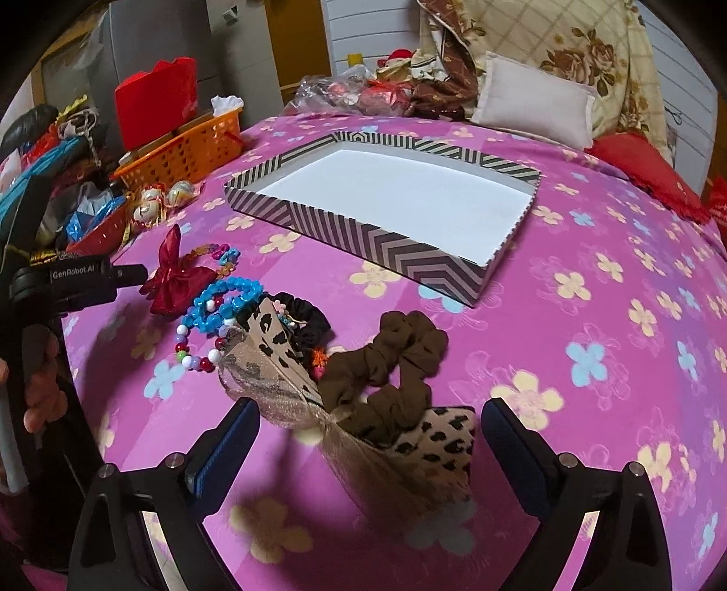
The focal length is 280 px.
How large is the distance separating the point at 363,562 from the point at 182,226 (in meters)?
0.428

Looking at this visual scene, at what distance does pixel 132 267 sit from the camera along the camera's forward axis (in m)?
0.174

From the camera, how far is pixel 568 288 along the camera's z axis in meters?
0.184

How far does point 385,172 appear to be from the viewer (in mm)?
332

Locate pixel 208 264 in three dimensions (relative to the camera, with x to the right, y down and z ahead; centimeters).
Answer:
(-16.0, -5.9, 24.9)

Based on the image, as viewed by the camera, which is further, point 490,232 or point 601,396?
point 490,232

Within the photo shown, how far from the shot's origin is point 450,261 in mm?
162

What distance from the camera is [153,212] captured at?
1.122 ft

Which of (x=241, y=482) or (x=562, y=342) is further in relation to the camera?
(x=562, y=342)

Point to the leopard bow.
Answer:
(364,428)

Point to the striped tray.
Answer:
(364, 237)

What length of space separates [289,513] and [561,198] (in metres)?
0.433

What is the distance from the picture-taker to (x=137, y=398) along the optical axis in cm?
15.7

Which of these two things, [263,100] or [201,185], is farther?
[263,100]

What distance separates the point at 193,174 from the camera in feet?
1.462

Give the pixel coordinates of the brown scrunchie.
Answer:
[400, 364]

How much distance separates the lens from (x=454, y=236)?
0.233 metres

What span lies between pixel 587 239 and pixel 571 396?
0.200 meters

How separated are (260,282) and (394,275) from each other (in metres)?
0.110

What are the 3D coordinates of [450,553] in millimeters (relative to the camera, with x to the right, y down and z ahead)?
(39, 107, 93)

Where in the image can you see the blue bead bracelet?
[227, 300]
